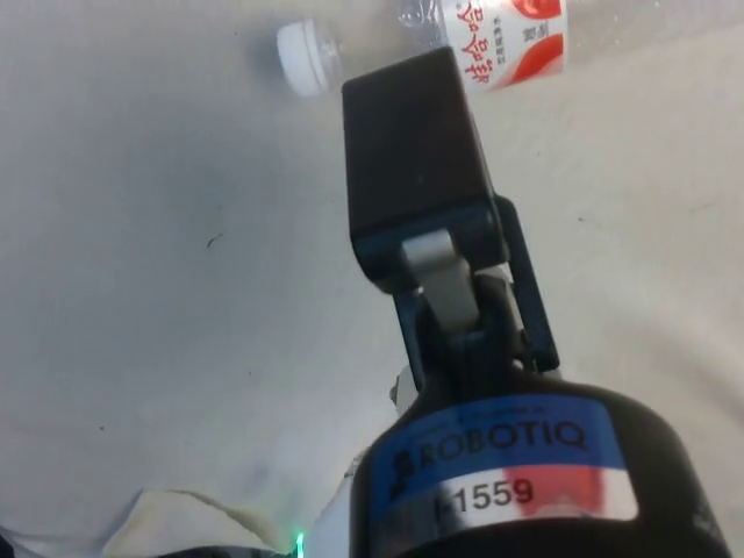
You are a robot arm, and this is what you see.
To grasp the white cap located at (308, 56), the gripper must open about 18 mm.
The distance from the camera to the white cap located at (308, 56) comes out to 312 mm.
